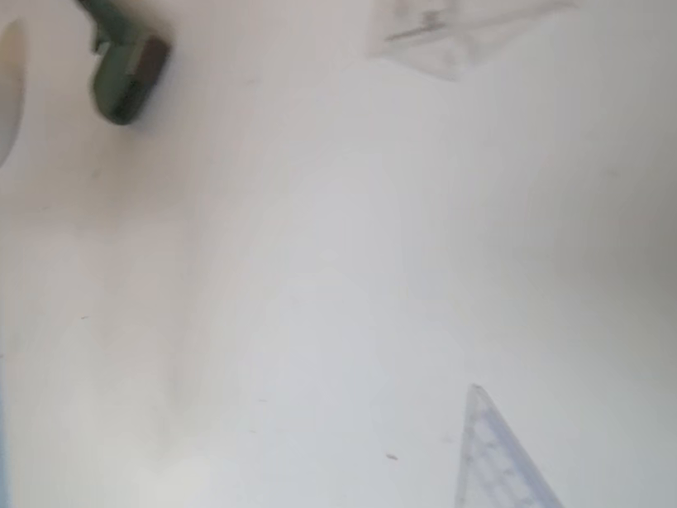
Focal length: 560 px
(1) Please tell me the depth of point [479, 230] as seen from the camera.
Solution: 0.209m.
(2) Check: point [115, 329] nearer than 0.6m to camera? Answer yes or no.
Solution: Yes.
(3) Find which of point [262, 317] and point [671, 413] lies farther from the camera.
Solution: Point [262, 317].
(4) What's the z-distance of point [154, 96] from the camera?
Solution: 0.353m.
(5) Which is closest to the camera between point [138, 463] and point [116, 252]?
Solution: Point [138, 463].
